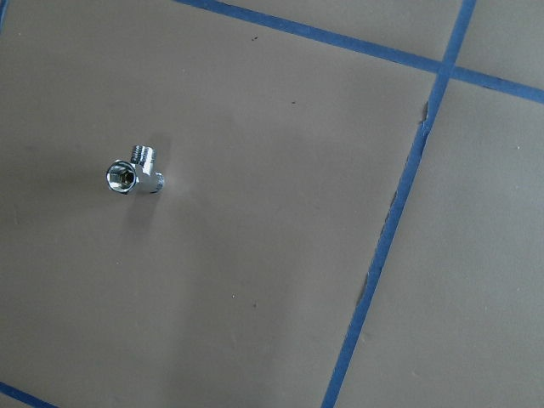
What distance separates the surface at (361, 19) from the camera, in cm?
32.6 centimeters
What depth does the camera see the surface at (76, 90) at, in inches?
14.2 inches
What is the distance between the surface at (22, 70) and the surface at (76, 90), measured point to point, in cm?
6.0 centimeters
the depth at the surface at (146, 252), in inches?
13.8 inches
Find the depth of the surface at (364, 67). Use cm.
32.6 centimeters
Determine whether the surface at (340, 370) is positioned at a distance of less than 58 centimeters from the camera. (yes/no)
yes
